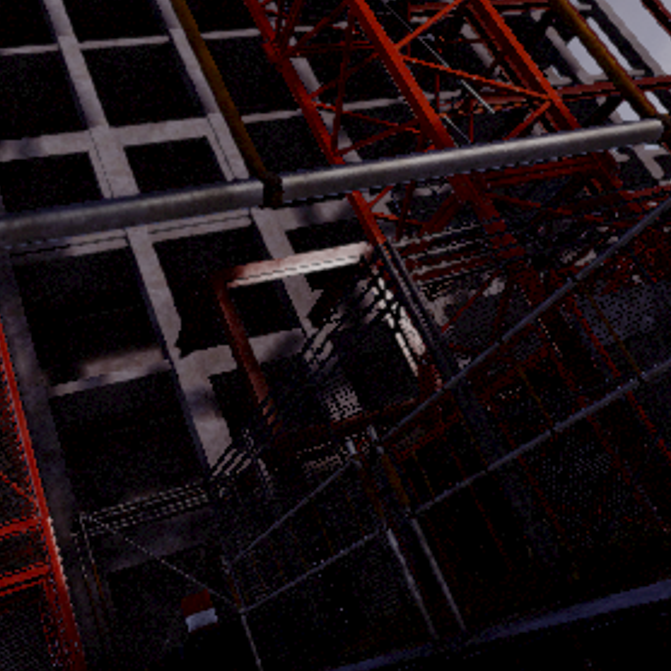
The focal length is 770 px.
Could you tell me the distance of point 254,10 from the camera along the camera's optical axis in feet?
47.8

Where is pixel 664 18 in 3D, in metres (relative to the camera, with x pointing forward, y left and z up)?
(29.28, -11.31, 11.37)

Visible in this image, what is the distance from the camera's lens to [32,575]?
45.4ft

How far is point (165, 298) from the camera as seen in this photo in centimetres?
2080

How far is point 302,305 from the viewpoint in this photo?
2240 centimetres

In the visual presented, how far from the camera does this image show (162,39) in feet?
84.6

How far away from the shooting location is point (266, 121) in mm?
25854

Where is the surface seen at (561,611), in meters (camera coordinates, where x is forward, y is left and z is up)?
(4.88, -1.22, -1.55)

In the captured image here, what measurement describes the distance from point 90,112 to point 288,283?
827 cm

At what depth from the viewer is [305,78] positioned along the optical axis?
26935 millimetres

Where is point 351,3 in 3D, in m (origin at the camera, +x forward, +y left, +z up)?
(12.01, -0.20, 5.23)

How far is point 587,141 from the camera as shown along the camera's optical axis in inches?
42.6

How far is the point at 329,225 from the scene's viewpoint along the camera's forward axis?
24618mm
